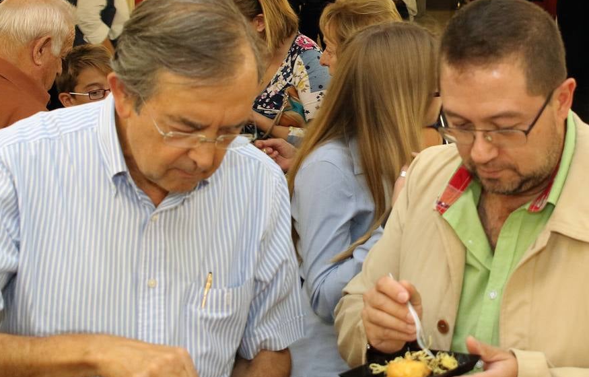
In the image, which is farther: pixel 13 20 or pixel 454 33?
pixel 13 20

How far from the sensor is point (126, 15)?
248 inches

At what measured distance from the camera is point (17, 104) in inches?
133

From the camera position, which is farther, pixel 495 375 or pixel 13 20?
pixel 13 20

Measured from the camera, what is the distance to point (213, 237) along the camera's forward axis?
6.10 feet

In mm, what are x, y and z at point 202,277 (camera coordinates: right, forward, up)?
(-166, 1840, -160)

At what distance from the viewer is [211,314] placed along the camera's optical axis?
6.06 ft

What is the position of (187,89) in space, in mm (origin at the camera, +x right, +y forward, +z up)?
(-175, 1673, 161)

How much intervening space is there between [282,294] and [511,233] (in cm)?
45

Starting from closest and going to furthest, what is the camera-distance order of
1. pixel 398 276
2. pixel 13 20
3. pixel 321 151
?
pixel 398 276, pixel 321 151, pixel 13 20

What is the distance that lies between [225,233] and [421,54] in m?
1.01

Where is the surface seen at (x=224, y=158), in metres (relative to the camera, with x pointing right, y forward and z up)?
(-0.13, 1.92, 0.06)

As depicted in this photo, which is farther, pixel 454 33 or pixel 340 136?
pixel 340 136

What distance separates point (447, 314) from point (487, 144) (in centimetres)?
35

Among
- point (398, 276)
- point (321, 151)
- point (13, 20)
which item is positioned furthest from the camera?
point (13, 20)

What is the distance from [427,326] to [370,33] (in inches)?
38.9

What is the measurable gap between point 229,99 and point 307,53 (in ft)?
8.69

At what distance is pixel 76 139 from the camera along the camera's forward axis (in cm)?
180

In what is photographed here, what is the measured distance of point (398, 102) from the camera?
2.64 meters

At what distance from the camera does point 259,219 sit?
6.34 feet

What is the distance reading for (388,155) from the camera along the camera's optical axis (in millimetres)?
2581

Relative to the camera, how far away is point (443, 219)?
6.38 ft

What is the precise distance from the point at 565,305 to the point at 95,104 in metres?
0.94
